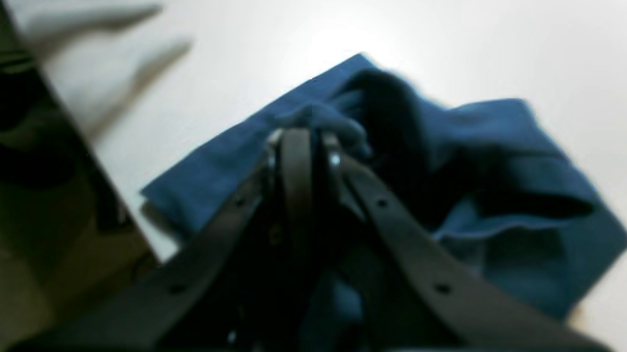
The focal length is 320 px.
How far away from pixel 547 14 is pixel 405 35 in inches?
5.46

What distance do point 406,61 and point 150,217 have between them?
226mm

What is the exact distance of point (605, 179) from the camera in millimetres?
237

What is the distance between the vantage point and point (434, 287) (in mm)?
57

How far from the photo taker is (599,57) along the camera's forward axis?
0.904 ft

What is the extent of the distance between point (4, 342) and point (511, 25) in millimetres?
1275

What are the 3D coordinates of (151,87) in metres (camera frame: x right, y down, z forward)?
(-0.123, -0.067, 0.242)

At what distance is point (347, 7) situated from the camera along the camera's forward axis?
277 millimetres

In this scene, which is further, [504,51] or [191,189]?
[504,51]

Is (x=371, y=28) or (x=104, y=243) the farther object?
(x=104, y=243)

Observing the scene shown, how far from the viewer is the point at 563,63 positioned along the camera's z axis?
0.890ft

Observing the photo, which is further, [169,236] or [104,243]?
[104,243]

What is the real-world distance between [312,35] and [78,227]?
0.998 metres

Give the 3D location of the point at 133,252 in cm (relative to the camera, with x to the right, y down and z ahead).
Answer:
(-51.5, 22.0, 91.2)

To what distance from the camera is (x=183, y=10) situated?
26.6cm

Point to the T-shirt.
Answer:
[480, 200]

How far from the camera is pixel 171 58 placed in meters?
0.250

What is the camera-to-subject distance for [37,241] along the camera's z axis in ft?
3.007
